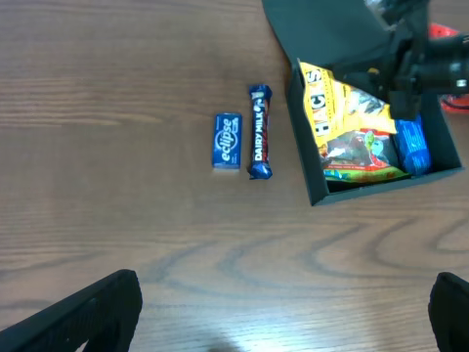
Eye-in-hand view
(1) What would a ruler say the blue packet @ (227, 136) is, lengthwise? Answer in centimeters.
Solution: 8.2
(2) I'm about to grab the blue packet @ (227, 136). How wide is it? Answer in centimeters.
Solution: 3.7
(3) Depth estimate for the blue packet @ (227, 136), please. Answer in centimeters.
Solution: 45.2
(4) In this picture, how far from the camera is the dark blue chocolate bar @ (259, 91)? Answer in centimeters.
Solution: 47.3
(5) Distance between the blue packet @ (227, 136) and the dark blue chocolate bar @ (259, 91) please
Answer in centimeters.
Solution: 8.5
